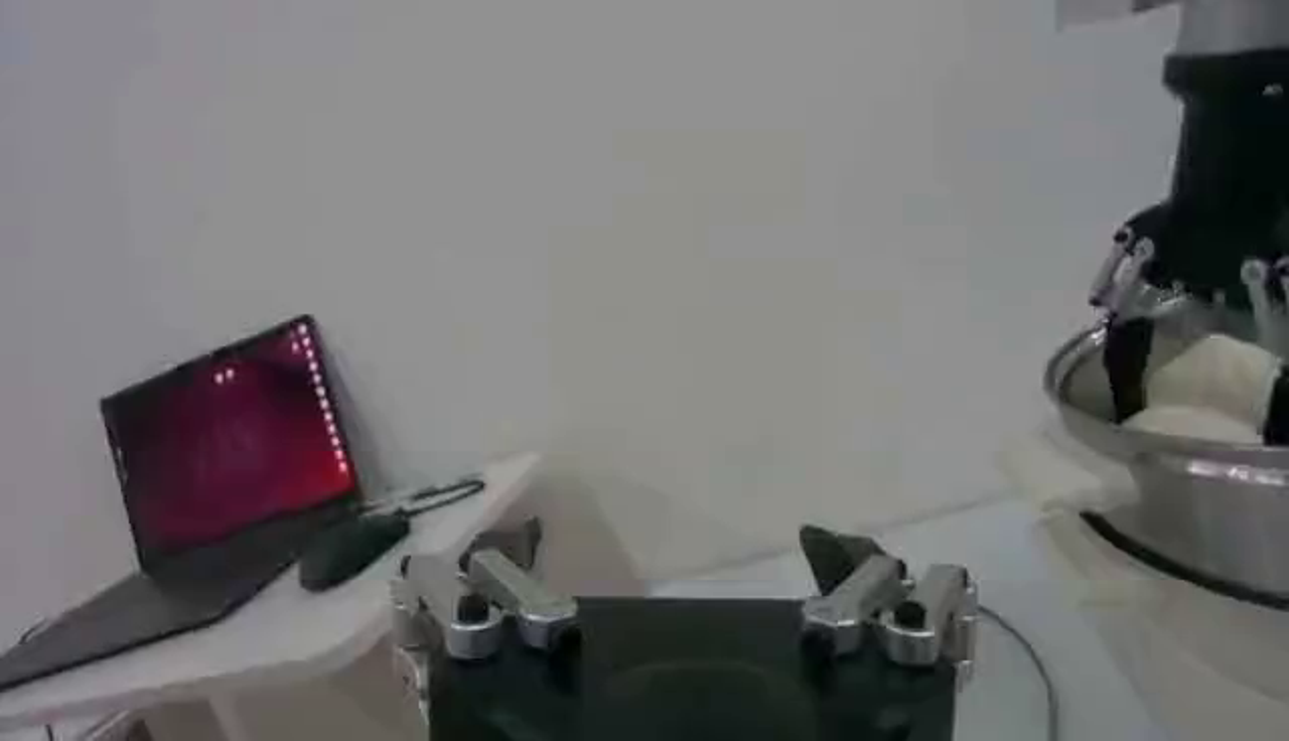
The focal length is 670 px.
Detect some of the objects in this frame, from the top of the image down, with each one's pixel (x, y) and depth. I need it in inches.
1. white dough: [1225, 375]; 15.5 in
2. black laptop: [228, 460]; 34.1 in
3. silver metal bowl: [1219, 512]; 10.5 in
4. black computer mouse: [341, 552]; 22.9 in

